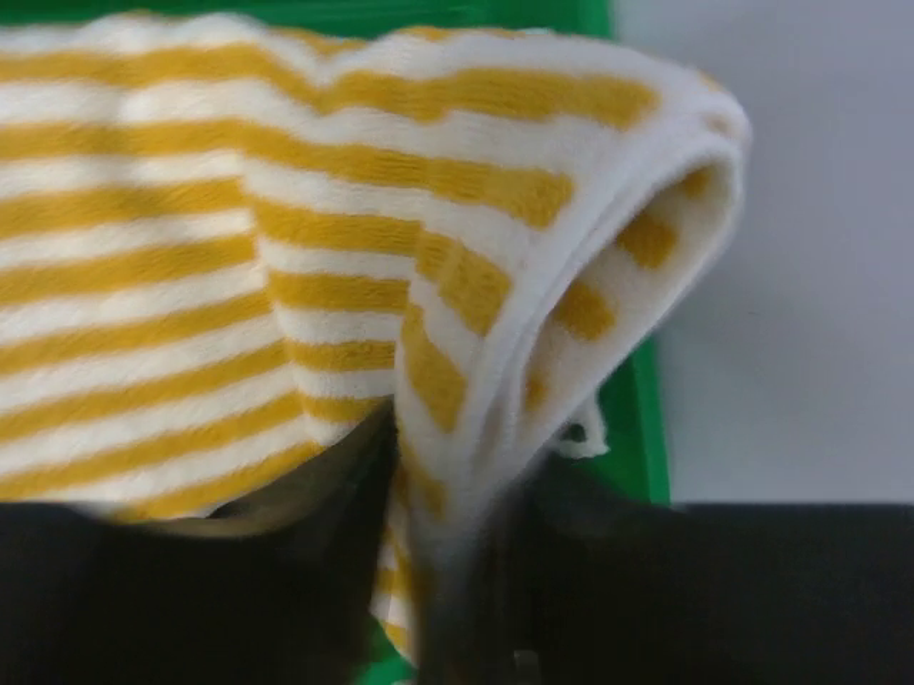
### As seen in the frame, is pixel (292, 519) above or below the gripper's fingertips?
below

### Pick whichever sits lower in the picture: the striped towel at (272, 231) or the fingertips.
the fingertips

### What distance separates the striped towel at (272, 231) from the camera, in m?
0.168 meters

